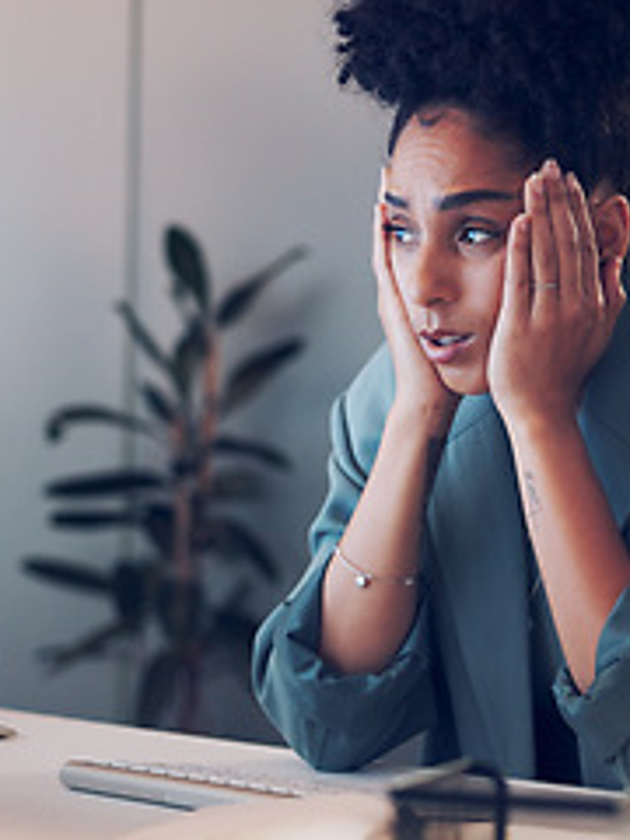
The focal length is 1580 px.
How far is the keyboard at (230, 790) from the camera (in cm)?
110.4
